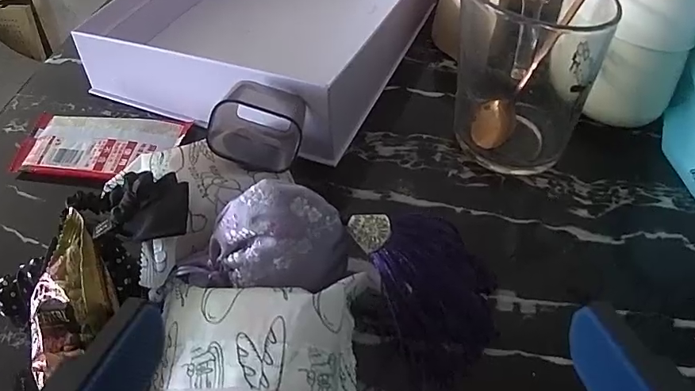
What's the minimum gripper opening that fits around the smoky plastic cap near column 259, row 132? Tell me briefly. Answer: About 5.0cm.
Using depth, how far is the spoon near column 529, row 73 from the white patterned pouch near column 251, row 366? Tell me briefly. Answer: Straight line: 18.3cm.
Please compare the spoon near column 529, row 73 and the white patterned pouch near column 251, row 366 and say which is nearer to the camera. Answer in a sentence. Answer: The white patterned pouch is nearer.
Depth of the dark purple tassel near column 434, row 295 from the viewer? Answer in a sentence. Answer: It's about 20.7cm away.
